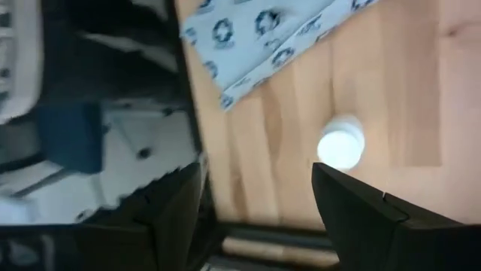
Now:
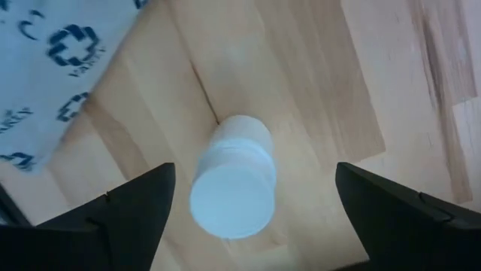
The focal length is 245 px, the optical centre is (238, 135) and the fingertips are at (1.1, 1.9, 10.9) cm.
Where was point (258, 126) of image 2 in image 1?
[359, 123]
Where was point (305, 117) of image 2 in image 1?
[390, 126]
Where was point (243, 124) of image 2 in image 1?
[351, 118]
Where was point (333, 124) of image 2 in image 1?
[408, 136]
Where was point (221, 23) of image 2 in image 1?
[357, 60]
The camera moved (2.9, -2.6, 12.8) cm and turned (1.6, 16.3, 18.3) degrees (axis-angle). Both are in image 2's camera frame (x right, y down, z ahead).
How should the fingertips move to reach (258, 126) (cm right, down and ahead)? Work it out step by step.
Match in image 1: (359, 123)
Lens distortion: small
Corrected for the turn = (359, 123) rotated by (-1.6, -16.3, -18.3) degrees = (274, 107)
Disparity in y = 107 - 126 = -19 px
Pixels from centre = 107 - 135 = -28 px
Depth = (focal length · move down - pixels from centre · move ahead) / disparity = (245 · (-2.6) - (-28) · 12.8) / (-19) = (-637 - (-358.4)) / (-19) = -278.6 / (-19) = 14.7 cm
Right of the camera = (x - centre x) · depth / focal length = (258 - 238) · 14.7 / 245 = 1.2 cm
Down from the camera = (y - centre y) · depth / focal length = (126 - 135) · 14.7 / 245 = -0.5 cm
From the fingertips = (right, down, depth) - fingertips = (1.2, -0.5, 14.7) - (1.1, 1.9, 10.9) = (0.1, -2.4, 3.8) cm
Between the fingers? no
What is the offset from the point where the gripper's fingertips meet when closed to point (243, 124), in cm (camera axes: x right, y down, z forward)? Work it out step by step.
Match in image 1: (351, 118)
Lens distortion: small
Corrected for the turn = (351, 118) rotated by (-1.6, -16.3, -18.3) degrees = (266, 105)
Disparity in x = 266 - 243 = 23 px
Pixels from centre = 266 - 238 = 28 px
Depth = (focal length · move right - pixels from centre · move ahead) / disparity = (245 · 2.9 - 28 · 12.8) / 23 = (710.5 - 358.4) / 23 = 352.1 / 23 = 15.3 cm
Right of the camera = (x - centre x) · depth / focal length = (243 - 238) · 15.3 / 245 = 0.3 cm
Down from the camera = (y - centre y) · depth / focal length = (124 - 135) · 15.3 / 245 = -0.7 cm
From the fingertips = (right, down, depth) - fingertips = (0.3, -0.7, 15.3) - (1.1, 1.9, 10.9) = (-0.8, -2.6, 4.4) cm
Between the fingers? no
